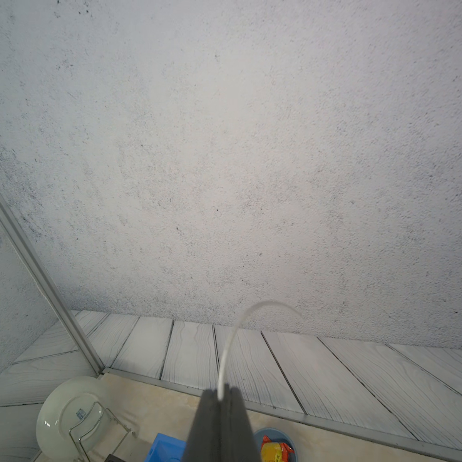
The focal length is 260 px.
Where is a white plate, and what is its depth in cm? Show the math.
Pixel: (70, 401)
Edges: (44, 401), (102, 435)
Size in pixels = sqrt((102 - 44)^2 + (435 - 401)^2) = 67 px
Actual size ≈ 16.3 cm
Distance from the camera = focal length * actual size / size in pixels = 260 * 16.3 / 67 = 63.3 cm
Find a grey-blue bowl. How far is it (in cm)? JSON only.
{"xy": [276, 435], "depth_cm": 58.5}
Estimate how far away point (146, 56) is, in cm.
39.6
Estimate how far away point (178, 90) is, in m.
0.402
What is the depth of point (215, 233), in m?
0.504
